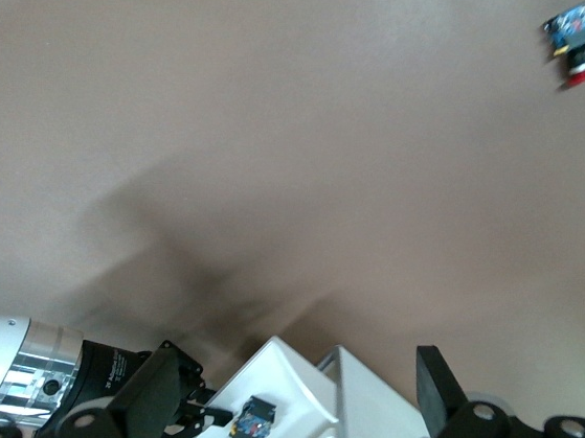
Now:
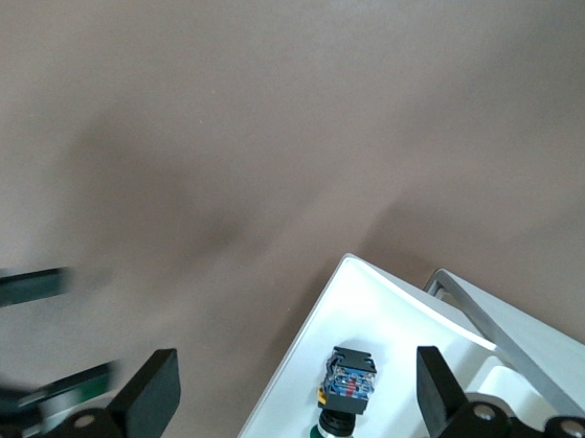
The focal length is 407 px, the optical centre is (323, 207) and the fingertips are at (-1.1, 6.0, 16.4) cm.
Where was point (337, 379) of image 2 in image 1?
[246, 421]
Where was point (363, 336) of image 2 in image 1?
[273, 393]
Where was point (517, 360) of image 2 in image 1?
[343, 432]
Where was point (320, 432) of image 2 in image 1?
out of view
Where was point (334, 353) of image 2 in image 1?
[249, 401]
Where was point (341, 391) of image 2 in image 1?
[246, 430]
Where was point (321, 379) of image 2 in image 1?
[236, 417]
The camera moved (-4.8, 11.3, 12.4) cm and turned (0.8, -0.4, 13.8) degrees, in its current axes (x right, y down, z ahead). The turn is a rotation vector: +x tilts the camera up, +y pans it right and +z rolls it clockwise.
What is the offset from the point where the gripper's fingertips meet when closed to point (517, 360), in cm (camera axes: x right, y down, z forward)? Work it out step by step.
In image 1: (343, 432)
Lens distortion: small
With the camera's turn undone = (343, 432) rotated by (-0.8, 0.4, -13.8) degrees = (400, 428)
Disparity in x = 400 - 517 = -117 px
Pixels from centre = 400 - 323 = 77 px
Depth = (focal length * move right - pixels from centre * move ahead) / disparity = (407 * (-4.8) - 77 * 12.4) / (-117) = (-1953.6 - 954.8) / (-117) = -2908.4 / (-117) = 24.9 cm
Right of the camera ≈ 12.0 cm
Down from the camera ≈ 9.4 cm
From the fingertips = (right, down, depth) - fingertips = (12.0, 9.4, 24.9) - (-1.1, 6.0, 16.4) = (13.1, 3.4, 8.5) cm
Is that point where the fingertips would close? no
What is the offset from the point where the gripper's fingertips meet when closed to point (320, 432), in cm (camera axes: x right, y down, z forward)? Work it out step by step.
In image 1: out of view, so can't triangulate
Depth by eye ≈ 33.3 cm
Right of the camera ≈ -0.3 cm
Down from the camera ≈ 18.6 cm
From the fingertips = (right, down, depth) - fingertips = (-0.3, 18.6, 33.3) - (-1.1, 6.0, 16.4) = (0.8, 12.6, 16.9) cm
Is that point where the fingertips would close? no
